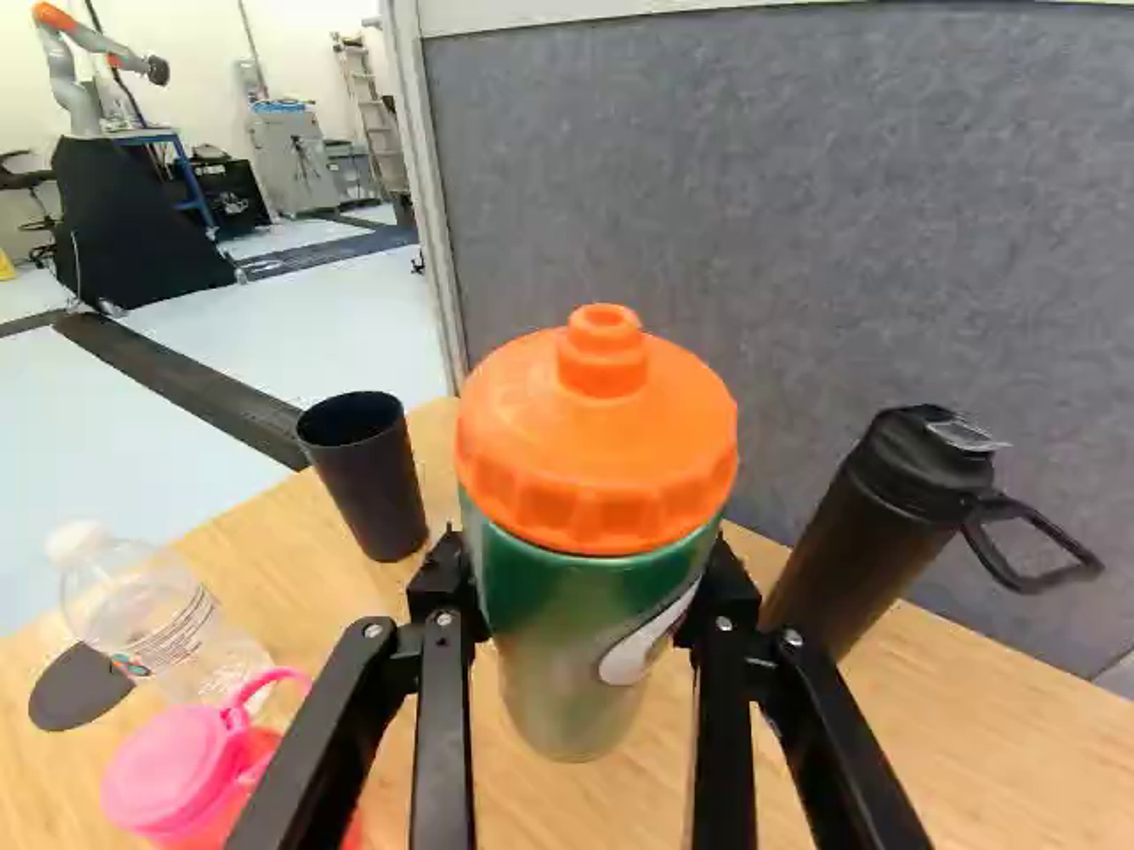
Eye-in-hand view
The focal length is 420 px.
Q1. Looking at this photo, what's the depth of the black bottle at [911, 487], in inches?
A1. 9.4

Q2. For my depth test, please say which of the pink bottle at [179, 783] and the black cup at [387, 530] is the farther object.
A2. black cup

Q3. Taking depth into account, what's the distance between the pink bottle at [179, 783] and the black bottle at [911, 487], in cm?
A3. 38.4

